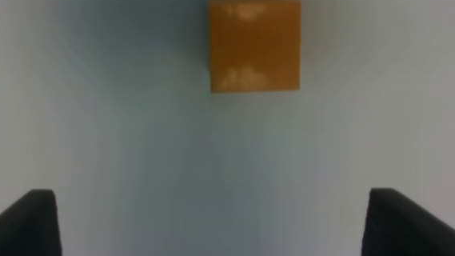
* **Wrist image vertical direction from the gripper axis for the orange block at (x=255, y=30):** up
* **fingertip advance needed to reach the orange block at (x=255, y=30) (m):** 0.100
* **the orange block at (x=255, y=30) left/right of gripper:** right
